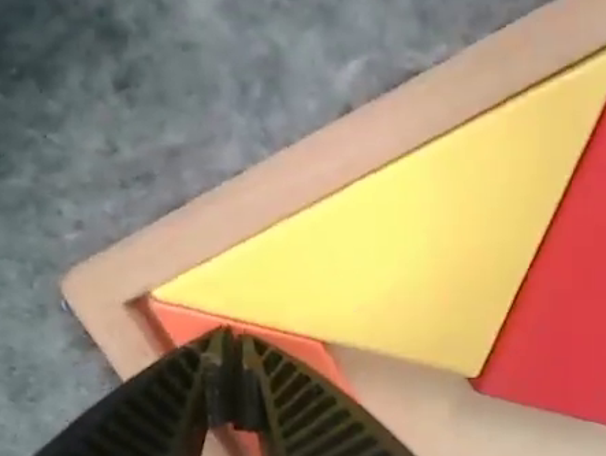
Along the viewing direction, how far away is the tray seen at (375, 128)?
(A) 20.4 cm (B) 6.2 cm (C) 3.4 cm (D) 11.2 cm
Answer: D
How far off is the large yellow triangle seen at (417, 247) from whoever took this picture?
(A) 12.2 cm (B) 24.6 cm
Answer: A
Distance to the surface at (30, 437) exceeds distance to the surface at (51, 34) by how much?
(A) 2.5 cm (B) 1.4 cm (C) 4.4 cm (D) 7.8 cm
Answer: A
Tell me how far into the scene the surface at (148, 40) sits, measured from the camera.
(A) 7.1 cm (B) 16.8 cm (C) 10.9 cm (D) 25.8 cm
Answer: C
